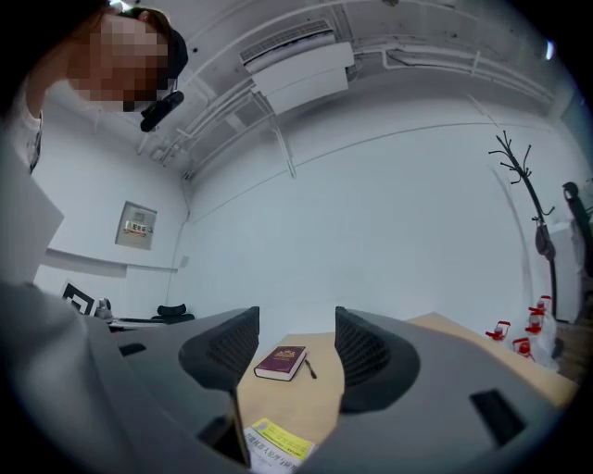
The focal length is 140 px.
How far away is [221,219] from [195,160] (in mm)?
1162

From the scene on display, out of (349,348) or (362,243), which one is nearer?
(349,348)

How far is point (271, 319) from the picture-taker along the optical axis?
963 mm

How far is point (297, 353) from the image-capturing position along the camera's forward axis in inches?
20.66

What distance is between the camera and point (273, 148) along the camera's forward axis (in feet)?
4.424

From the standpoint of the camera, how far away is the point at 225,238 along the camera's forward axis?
1323 millimetres

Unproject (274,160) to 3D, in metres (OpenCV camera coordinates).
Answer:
(-0.215, -0.780, 1.297)

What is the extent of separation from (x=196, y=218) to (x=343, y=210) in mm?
1789

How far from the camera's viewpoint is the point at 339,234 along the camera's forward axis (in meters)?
0.912

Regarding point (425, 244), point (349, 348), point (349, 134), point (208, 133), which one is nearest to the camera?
point (349, 348)

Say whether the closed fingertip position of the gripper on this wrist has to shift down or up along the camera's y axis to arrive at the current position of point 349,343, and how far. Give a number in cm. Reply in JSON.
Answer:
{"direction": "down", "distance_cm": 2.2}

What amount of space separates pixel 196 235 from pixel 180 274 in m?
0.557

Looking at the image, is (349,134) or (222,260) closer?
(349,134)

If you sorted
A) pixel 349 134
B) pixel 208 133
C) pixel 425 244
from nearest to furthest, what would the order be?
pixel 425 244 < pixel 349 134 < pixel 208 133

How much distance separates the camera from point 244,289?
111.0 cm

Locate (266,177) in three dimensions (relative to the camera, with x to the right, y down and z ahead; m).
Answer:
(-0.289, -0.590, 1.283)

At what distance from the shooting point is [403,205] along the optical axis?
780 mm

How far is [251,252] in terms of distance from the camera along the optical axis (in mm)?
1158

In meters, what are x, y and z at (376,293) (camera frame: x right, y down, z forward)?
(0.490, 0.337, 0.747)

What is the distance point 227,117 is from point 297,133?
36.76 inches

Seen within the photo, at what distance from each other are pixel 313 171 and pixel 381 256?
32.81 inches

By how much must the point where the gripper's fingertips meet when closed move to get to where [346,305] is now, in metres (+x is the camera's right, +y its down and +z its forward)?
(0.321, 0.371, 0.694)

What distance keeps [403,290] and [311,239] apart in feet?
2.228

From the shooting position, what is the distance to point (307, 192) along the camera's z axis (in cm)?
107.7

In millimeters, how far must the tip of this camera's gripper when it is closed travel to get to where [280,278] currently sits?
941

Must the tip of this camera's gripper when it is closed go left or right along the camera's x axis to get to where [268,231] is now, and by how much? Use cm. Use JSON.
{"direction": "left", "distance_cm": 22.2}
